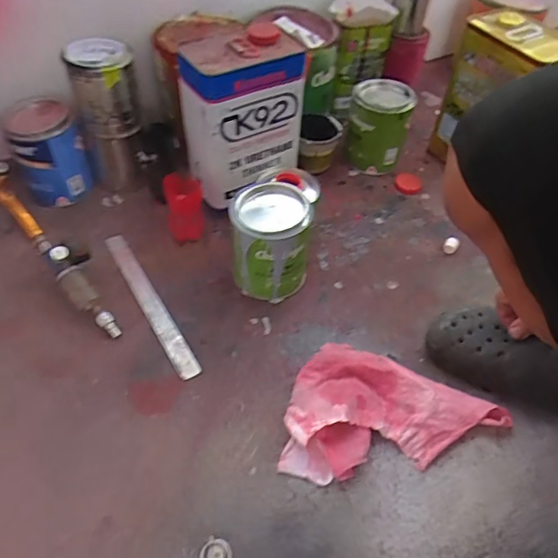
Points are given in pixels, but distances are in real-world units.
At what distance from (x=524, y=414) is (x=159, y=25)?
0.785 metres

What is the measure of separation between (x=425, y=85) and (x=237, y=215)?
785mm

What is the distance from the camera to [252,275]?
0.681m

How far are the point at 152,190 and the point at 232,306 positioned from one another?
0.933 ft

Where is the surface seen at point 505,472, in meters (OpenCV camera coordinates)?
(0.261, 0.222, 0.570)

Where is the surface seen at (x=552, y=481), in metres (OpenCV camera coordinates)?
(0.315, 0.233, 0.571)

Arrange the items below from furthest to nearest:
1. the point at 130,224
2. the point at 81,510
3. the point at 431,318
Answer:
the point at 130,224 > the point at 431,318 > the point at 81,510

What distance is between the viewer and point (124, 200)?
2.766 ft

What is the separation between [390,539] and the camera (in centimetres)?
51.7

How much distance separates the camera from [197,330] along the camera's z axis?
68.5 cm

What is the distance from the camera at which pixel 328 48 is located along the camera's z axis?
2.865 feet

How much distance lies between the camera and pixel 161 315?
2.274 feet

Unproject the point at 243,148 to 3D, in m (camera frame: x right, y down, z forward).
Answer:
(-0.054, -0.200, 0.756)

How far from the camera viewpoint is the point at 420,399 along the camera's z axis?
1.969 ft

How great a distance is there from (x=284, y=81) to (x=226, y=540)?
1.957ft

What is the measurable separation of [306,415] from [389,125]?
1.807ft

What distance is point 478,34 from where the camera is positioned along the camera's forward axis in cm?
82.2

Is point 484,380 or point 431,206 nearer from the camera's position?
point 484,380

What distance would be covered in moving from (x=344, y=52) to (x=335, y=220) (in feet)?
1.186

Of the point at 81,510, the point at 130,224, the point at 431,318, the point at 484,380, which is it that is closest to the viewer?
the point at 81,510

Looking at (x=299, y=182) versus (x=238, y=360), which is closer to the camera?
(x=238, y=360)

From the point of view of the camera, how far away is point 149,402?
1.994 feet
